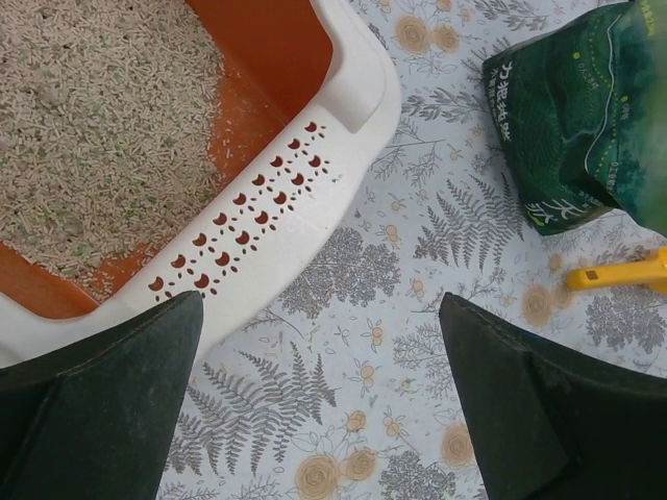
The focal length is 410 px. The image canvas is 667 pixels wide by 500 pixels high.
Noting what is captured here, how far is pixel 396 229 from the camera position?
389mm

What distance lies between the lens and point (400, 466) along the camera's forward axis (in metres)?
0.38

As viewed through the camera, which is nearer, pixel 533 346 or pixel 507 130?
pixel 533 346

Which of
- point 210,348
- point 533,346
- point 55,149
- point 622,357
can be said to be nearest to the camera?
point 533,346

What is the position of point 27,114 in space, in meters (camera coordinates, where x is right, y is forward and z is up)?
(-0.197, 0.266, 0.092)

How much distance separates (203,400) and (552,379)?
0.29 metres

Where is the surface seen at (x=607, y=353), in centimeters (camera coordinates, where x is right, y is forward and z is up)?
(33.5, 48.0, -11.9)

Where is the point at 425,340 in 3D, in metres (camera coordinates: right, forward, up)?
(0.097, 0.394, -0.083)

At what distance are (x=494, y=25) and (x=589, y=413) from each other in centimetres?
49.2

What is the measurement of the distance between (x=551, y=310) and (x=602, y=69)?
0.818 ft

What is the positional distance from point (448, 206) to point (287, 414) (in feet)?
0.82

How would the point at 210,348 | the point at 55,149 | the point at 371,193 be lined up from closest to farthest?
the point at 210,348 → the point at 55,149 → the point at 371,193

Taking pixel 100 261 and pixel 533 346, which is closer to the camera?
pixel 533 346

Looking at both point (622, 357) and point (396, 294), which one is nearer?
point (396, 294)

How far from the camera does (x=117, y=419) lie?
0.294 feet

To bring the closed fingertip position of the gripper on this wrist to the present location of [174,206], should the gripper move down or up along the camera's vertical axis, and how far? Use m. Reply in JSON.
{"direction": "up", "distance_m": 0.054}

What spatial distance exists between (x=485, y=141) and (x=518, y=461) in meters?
0.40

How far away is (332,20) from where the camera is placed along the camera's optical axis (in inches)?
9.29

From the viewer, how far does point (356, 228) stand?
375 mm

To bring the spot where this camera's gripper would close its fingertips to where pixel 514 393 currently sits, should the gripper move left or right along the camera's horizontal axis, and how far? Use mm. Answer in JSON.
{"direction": "right", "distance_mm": 44}

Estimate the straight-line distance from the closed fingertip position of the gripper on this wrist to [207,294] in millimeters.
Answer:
89

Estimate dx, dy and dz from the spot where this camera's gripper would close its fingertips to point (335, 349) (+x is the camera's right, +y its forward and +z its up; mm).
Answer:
(10, 211, -66)

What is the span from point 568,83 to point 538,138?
0.05 m

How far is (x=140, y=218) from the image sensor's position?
301mm

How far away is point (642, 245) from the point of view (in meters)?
0.51

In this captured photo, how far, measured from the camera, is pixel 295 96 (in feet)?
1.03

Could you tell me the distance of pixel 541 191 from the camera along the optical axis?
389 millimetres
